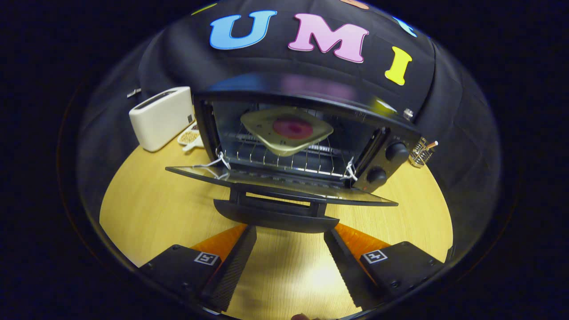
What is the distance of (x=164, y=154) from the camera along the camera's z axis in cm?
27.5

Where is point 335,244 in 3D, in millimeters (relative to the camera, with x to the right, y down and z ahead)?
(39, 74, 99)

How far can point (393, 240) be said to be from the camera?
0.177 m

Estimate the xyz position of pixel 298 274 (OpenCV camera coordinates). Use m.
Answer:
(0.014, 0.164, 0.140)

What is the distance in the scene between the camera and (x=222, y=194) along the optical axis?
0.222m

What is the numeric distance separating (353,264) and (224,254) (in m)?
0.086

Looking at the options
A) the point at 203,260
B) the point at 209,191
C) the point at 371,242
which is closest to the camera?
the point at 203,260

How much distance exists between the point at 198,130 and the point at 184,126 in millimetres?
104

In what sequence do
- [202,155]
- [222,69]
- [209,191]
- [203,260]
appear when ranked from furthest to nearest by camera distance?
[222,69]
[202,155]
[209,191]
[203,260]

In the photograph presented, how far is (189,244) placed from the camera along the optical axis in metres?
0.147

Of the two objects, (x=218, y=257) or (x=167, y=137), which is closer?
(x=218, y=257)

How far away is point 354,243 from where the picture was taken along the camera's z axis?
0.295ft

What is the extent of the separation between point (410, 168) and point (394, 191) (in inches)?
6.89

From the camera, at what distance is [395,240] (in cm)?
17.6

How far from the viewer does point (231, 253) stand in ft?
0.259

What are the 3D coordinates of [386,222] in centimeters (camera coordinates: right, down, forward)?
(18.4, 12.1, 20.8)

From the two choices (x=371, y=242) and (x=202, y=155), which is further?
(x=202, y=155)

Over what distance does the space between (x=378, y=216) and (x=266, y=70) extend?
2.377 feet

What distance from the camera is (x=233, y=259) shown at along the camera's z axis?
0.234 feet

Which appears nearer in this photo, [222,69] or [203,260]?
[203,260]

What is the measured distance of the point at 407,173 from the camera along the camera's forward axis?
324mm

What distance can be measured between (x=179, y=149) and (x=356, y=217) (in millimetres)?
427

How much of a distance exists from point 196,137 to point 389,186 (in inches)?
19.52
